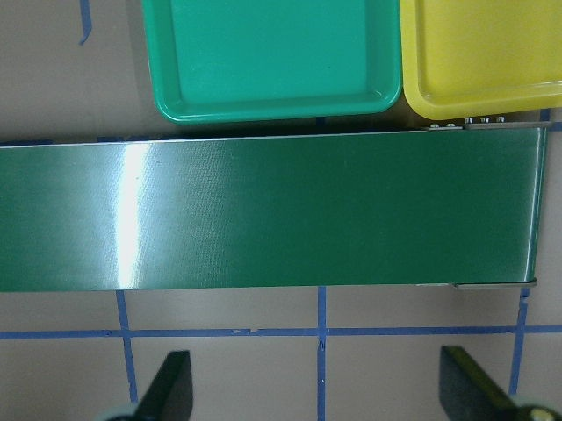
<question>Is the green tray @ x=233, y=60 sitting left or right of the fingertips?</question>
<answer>left</answer>
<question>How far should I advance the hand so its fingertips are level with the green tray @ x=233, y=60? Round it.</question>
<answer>0.29 m</answer>
